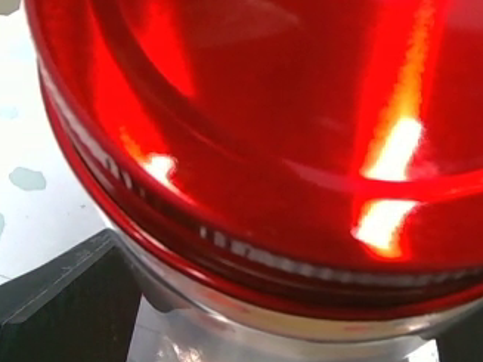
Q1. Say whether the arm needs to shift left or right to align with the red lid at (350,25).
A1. right

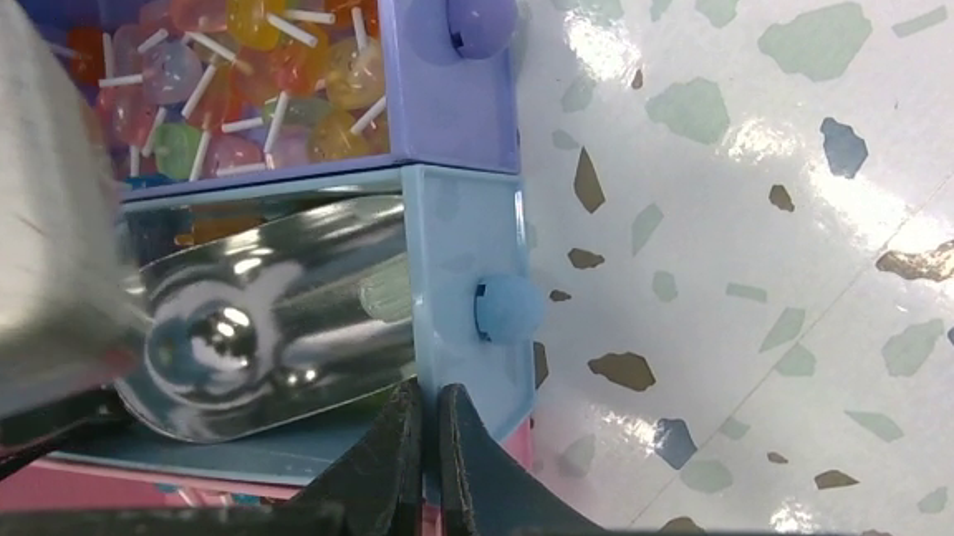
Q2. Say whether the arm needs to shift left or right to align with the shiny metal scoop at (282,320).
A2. left

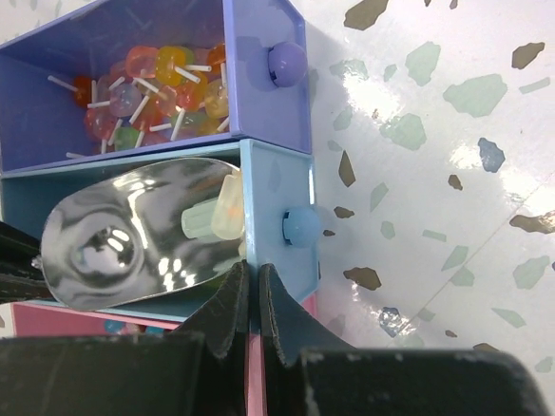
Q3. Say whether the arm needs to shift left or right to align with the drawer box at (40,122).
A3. left

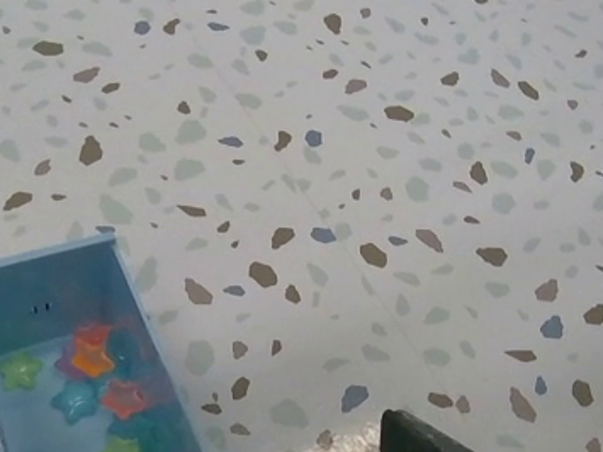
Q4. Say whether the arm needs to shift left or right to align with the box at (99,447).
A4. left

